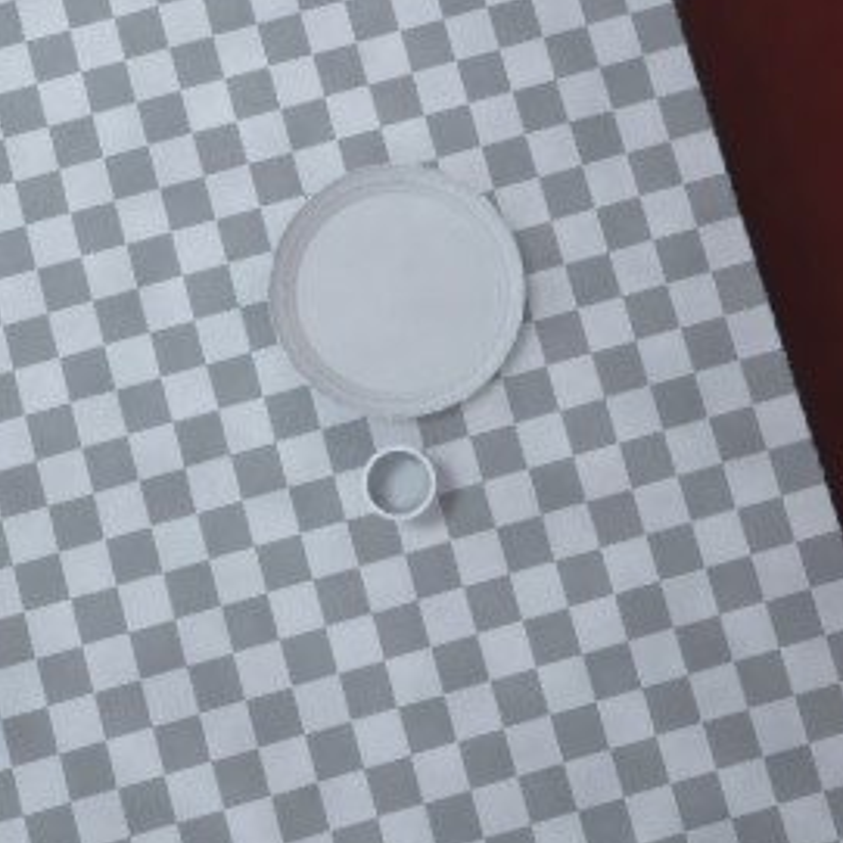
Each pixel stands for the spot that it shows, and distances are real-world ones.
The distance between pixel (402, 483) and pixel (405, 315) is 11.9 centimeters.
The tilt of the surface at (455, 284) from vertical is 90°.
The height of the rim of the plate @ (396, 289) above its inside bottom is 1.2 centimeters.
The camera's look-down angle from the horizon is 87°.
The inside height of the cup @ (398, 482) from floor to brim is 3.5 centimeters.
